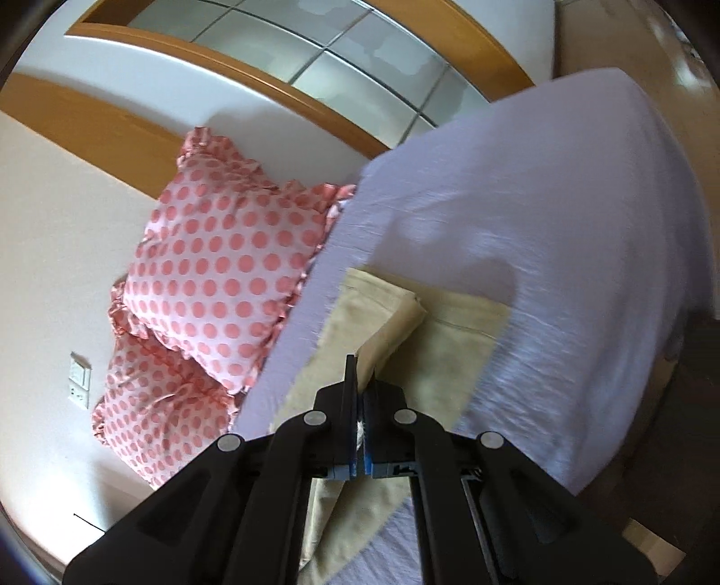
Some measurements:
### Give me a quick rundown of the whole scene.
A gripper is reaching over a bed covered with a lilac sheet, with a beige cloth lying partly folded under its fingers. Two pink pillows with ruffled edges and polka dots sit near the wall. There's a wood-framed panel of glassy panes along one side and a white plate on the pale wall.

### What distance separates the spot at pixel (532,453) from the lilac sheet at (540,248)?
approx. 3.6 inches

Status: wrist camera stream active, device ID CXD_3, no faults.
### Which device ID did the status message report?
The reported device ID is CXD_3.

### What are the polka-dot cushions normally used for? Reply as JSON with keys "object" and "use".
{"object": "polka-dot pillows", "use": "supporting the head while resting or sleeping"}

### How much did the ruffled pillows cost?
I can't tell what they cost from a photo.

